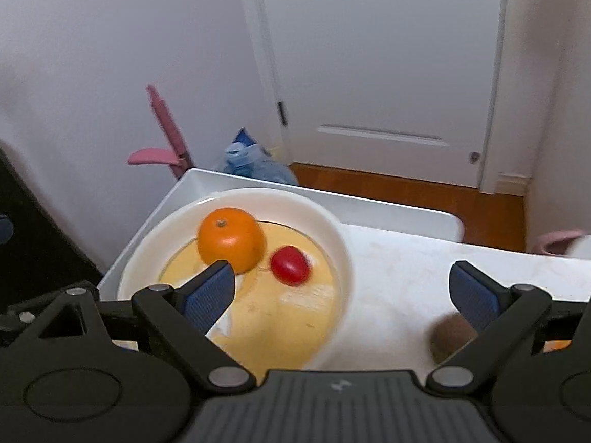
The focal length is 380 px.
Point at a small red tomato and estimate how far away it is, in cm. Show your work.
Position in the image: (289, 266)
Endpoints: (279, 248), (301, 284)
Size in the image = sqrt((301 - 279)^2 + (284 - 248)^2) = 42 px
Real size ≈ 3.4 cm
Distance = focal length * real size / size in the image = 380 * 3.4 / 42 = 30.8 cm
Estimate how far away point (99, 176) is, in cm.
74.9
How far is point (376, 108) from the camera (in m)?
1.314
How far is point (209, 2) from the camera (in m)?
1.012
